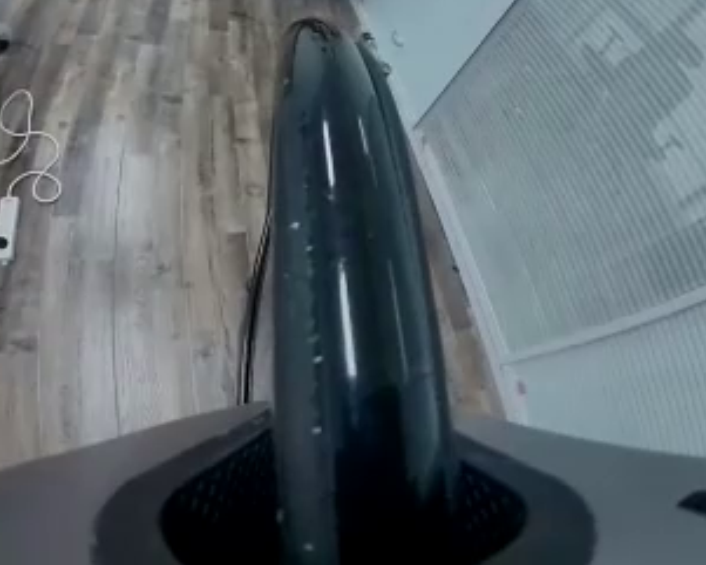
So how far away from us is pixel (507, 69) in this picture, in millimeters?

1103 mm

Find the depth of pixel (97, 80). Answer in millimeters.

1065 mm

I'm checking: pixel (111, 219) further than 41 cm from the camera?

yep

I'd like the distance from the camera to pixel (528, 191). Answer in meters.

1.134 m

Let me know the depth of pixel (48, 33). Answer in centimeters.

101.1 cm

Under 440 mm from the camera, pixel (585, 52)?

nope

